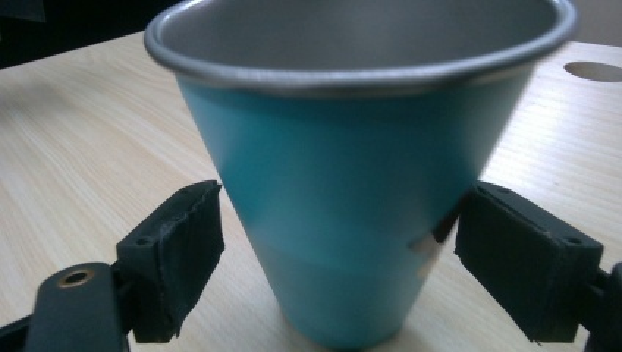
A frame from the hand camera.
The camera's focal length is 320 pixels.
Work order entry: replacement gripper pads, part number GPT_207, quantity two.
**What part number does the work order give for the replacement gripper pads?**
The work order gives the part number GPT_207.

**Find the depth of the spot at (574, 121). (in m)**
Looking through the camera, the spot at (574, 121) is about 0.237 m away.

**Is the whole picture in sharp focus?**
No, the picture is somewhat soft and blurry.

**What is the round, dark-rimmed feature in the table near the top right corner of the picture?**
It is a round hole in the tabletop.

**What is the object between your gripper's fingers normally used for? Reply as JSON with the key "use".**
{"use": "holding drinks"}

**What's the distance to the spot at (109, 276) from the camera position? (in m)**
From where the picture was taken, the spot at (109, 276) is about 0.061 m away.

